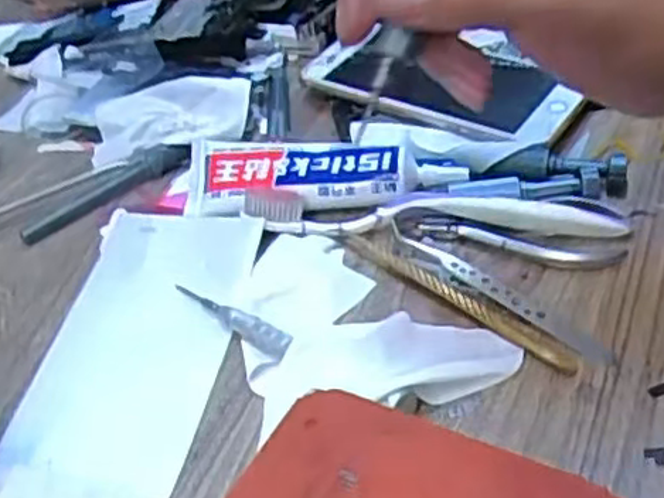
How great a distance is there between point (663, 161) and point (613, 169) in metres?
0.04

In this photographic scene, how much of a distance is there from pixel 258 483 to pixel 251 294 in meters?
0.13

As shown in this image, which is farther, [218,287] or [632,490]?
[218,287]

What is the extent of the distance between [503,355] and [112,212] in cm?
22.2

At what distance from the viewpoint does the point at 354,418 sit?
30.6cm

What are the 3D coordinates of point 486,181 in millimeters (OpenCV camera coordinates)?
(75, -33, 440)

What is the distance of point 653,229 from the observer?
422mm

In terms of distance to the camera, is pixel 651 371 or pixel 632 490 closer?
pixel 632 490

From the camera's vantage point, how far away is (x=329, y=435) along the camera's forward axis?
0.30 m

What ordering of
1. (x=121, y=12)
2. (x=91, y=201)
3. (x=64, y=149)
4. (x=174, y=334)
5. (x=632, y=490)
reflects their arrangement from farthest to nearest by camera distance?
(x=121, y=12), (x=64, y=149), (x=91, y=201), (x=174, y=334), (x=632, y=490)

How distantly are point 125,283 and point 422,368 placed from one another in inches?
5.96

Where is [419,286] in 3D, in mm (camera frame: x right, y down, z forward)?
(40, 17, 406)

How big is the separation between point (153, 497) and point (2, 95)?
344 mm

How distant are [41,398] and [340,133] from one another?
8.67 inches

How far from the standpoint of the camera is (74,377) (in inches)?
15.26

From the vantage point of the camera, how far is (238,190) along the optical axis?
17.83 inches

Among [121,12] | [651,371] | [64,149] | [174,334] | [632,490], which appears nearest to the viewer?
[632,490]

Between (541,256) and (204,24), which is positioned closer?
(541,256)

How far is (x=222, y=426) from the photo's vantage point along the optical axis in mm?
359

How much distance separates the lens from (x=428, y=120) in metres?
0.49

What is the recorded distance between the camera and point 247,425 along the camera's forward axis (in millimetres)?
358

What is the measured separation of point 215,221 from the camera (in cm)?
44.4

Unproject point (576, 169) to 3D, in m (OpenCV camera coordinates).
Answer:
(0.120, -0.039, 0.442)
